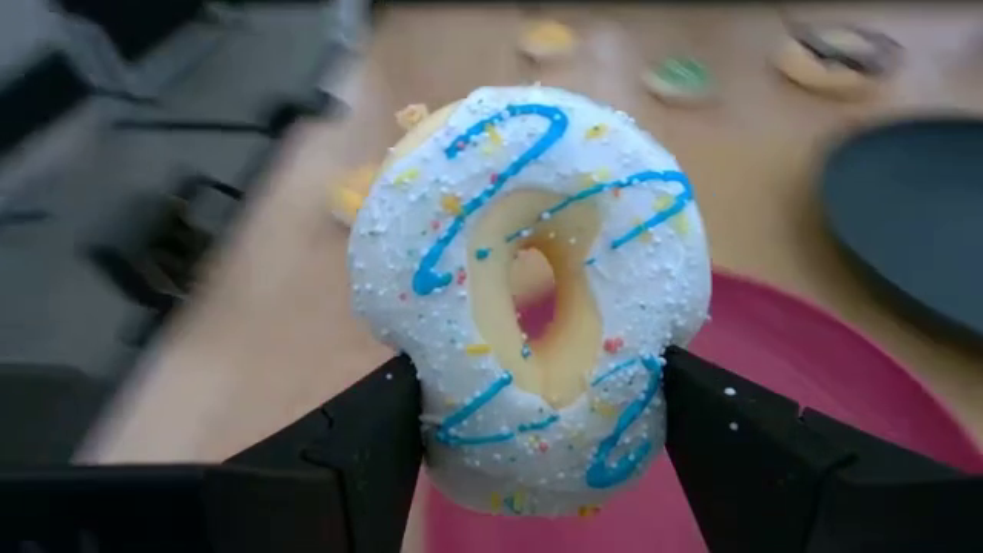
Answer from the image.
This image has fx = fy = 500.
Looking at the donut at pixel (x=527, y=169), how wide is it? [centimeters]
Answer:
5.8
